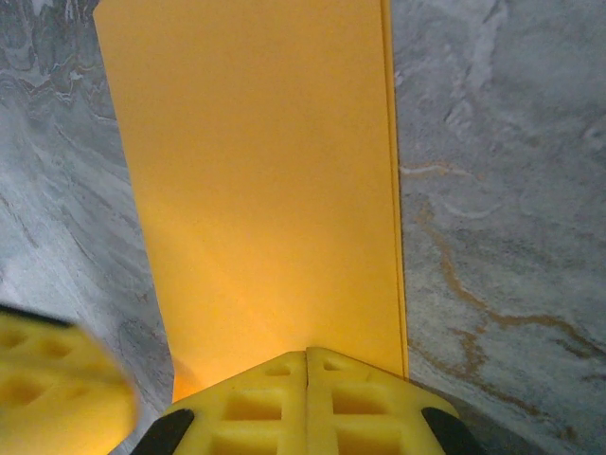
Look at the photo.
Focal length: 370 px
Estimate depth: the surface at <434, 153>. Roughly is fine. Answer: 61 millimeters.
What margin of depth does the surface at <220, 51> have over the surface at <507, 328>? Roughly is fine. Answer: 26 millimeters.
What's the depth to the surface at <175, 203>? Roughly is fine. Answer: 116 millimeters.
